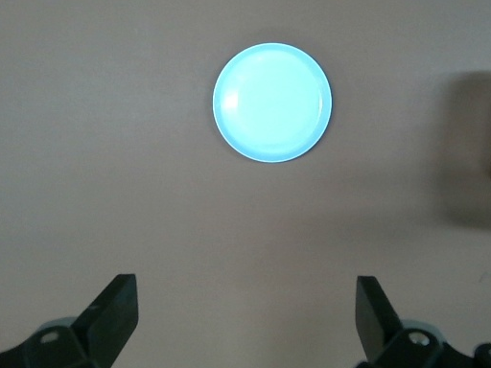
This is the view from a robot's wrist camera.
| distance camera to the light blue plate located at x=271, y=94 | 59.4 cm |
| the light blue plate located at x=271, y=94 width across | 18.6 cm |
